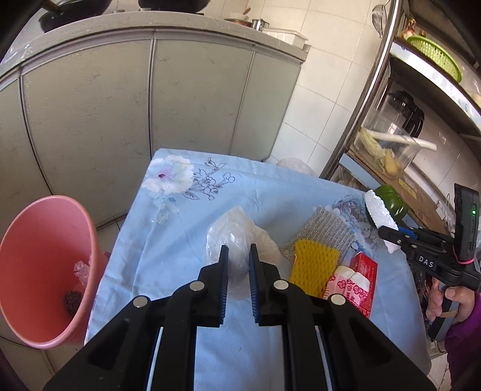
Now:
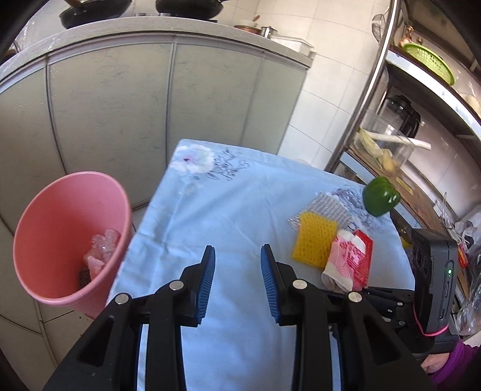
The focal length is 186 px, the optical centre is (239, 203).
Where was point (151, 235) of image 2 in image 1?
[118, 278]
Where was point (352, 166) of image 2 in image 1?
[352, 170]
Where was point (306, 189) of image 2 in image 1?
[303, 204]
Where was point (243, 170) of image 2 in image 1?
[228, 186]
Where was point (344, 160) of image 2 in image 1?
[344, 163]
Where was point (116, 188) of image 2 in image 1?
[83, 216]
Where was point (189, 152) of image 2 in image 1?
[164, 166]
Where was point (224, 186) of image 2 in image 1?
[205, 207]
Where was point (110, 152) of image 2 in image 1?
[91, 161]
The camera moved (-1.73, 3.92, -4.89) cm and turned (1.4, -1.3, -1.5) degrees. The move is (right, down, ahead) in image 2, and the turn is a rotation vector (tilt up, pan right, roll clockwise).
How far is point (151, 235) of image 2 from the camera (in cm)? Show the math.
In image 1: (118, 278)
Lens distortion: too large to triangulate
Depth ~ 19.9 cm
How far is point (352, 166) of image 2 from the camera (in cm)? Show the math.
In image 1: (352, 170)
Lens distortion: too large to triangulate
Depth ~ 50.8 cm
